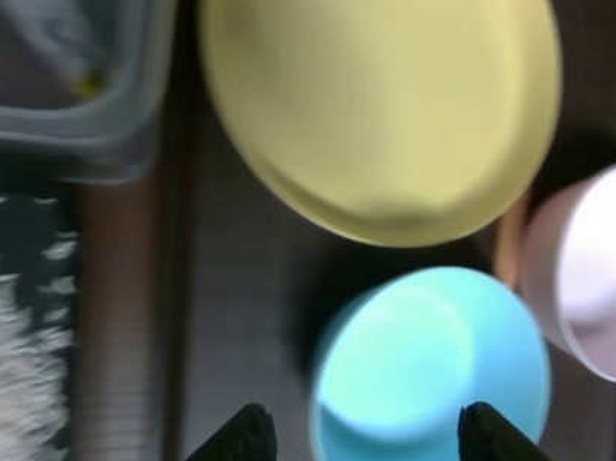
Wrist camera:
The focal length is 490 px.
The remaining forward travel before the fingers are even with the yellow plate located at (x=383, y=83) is 18.8 cm.
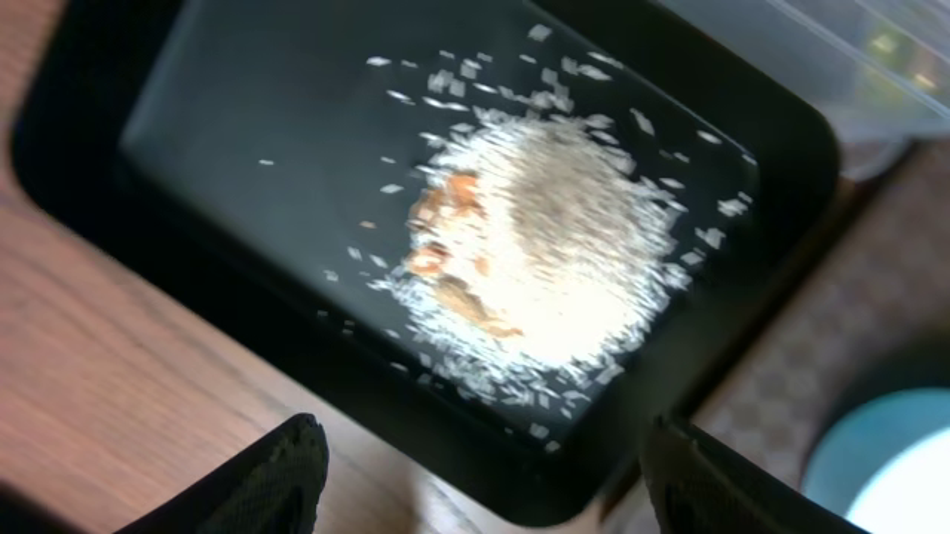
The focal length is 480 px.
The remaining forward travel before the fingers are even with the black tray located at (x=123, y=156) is 15.3 cm.
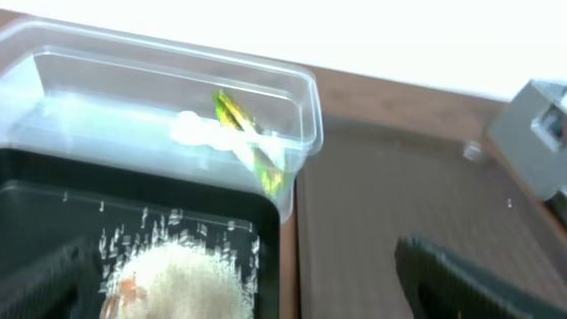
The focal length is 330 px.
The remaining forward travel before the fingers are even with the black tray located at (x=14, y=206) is 16.4 cm.
